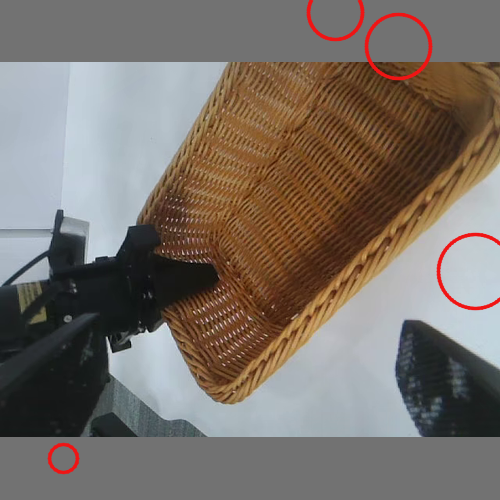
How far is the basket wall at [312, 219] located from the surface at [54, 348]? 273 millimetres
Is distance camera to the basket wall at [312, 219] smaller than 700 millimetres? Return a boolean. True
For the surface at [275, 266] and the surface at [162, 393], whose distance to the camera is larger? The surface at [162, 393]
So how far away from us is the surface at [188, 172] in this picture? 341 millimetres
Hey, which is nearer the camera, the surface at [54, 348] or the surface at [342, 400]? The surface at [54, 348]
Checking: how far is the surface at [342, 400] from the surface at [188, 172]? 234 millimetres
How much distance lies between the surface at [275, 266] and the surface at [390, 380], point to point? 135 millimetres
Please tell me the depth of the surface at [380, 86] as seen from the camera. 301 millimetres
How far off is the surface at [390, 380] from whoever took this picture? 303 millimetres
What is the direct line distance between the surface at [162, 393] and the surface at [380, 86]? 434 millimetres
